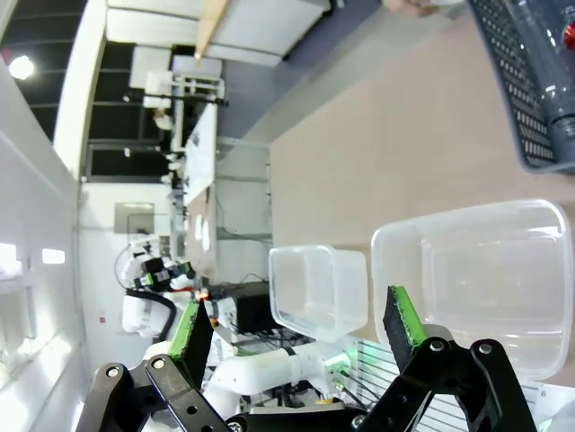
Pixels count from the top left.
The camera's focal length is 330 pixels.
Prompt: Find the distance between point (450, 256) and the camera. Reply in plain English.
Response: About 49.5 centimetres from the camera.

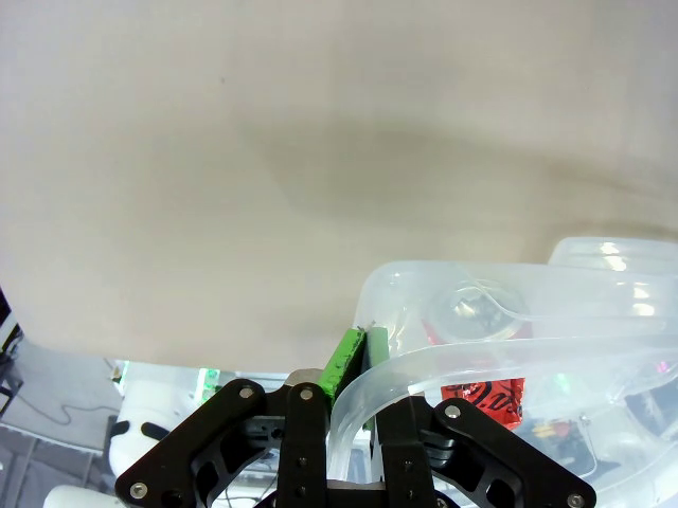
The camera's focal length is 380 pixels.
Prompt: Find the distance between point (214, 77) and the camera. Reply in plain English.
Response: About 25.6 centimetres from the camera.

